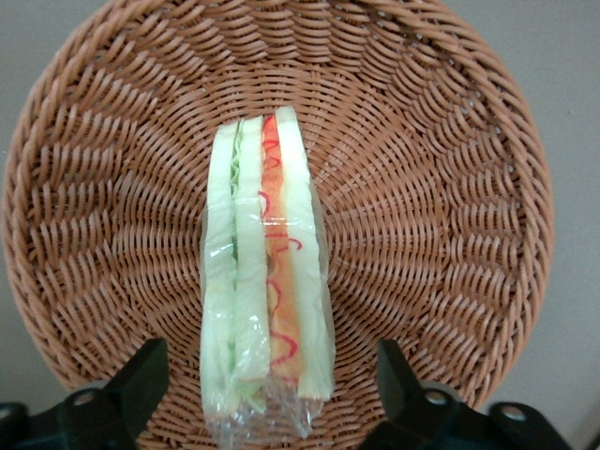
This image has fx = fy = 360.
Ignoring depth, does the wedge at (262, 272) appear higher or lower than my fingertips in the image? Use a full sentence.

The wedge at (262, 272) is higher in the image.

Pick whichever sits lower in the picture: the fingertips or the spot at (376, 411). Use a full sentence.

In the picture, the spot at (376, 411) appears lower than the fingertips.

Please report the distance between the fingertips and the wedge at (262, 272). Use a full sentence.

The gap from the gripper tips to the wedge at (262, 272) is around 4.2cm.

